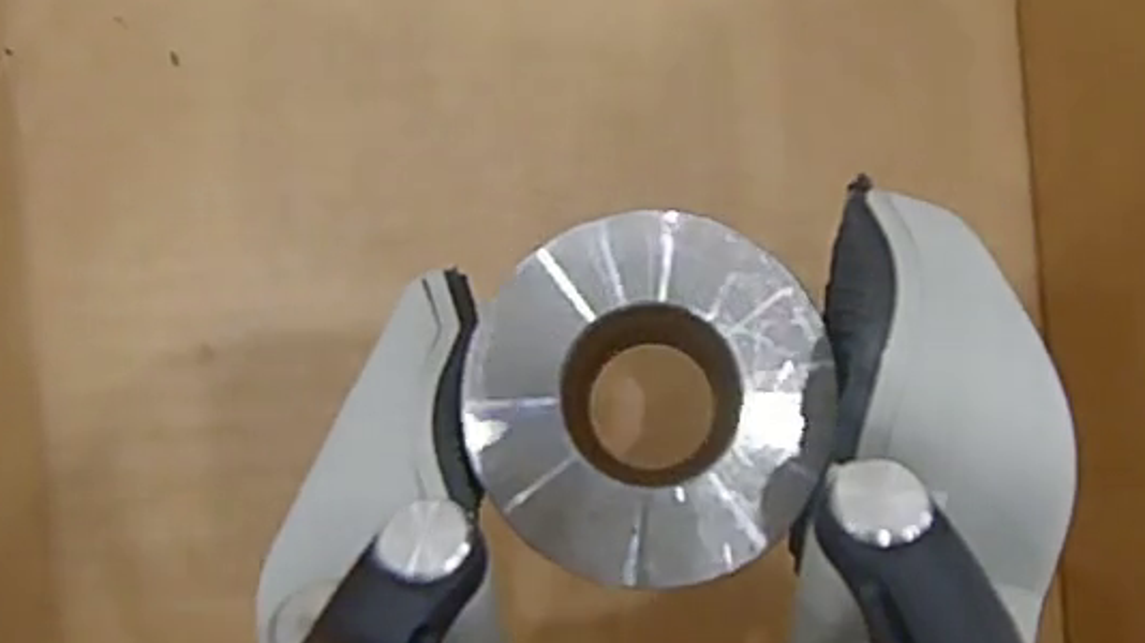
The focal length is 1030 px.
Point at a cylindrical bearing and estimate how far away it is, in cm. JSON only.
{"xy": [689, 511], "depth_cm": 10.6}
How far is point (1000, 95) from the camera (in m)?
0.19
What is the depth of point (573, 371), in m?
0.11
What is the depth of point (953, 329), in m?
0.10
